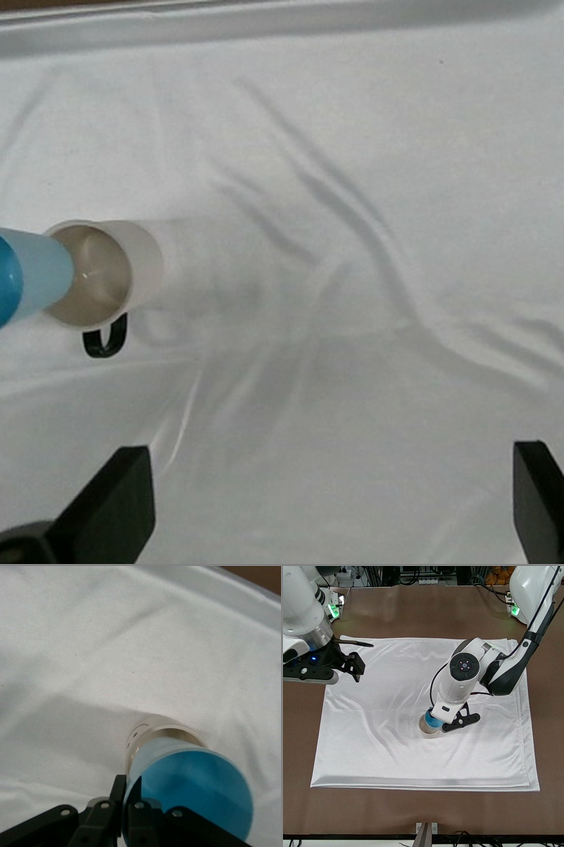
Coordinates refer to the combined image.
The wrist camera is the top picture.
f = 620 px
1. How far laterally do the gripper fingers have to travel to be aligned with the mug at [116, 273]? I need it in cm. Round it. Write numbers in words.
left by twenty centimetres
2. Tell me the along-axis distance from the gripper's tips to the mug at [116, 273]. I need it in cm. Round it. Write numbers in words.
thirty-five centimetres
